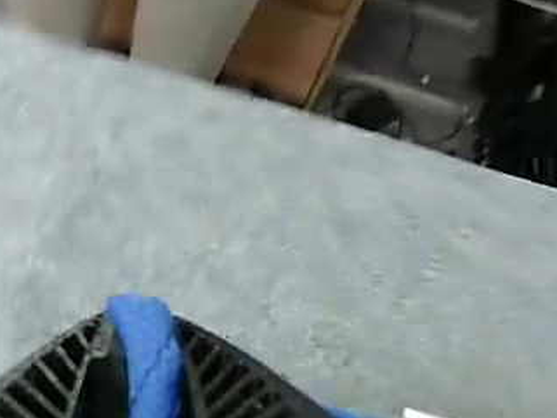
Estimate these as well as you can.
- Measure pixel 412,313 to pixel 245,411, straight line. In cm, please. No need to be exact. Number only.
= 35
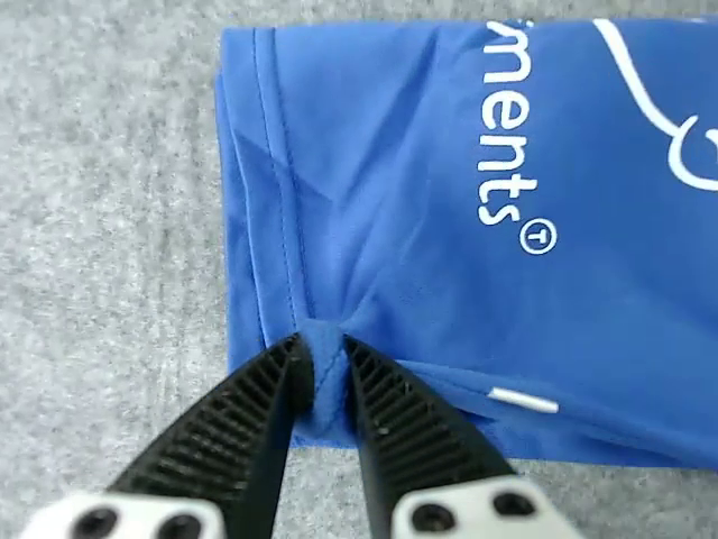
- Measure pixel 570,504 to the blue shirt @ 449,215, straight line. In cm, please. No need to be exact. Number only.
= 12
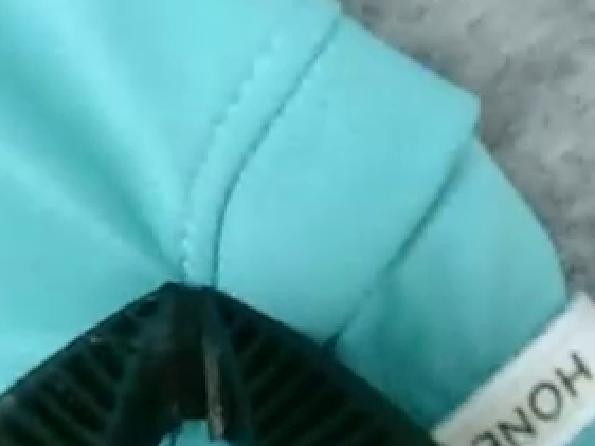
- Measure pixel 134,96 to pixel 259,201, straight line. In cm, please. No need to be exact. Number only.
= 2
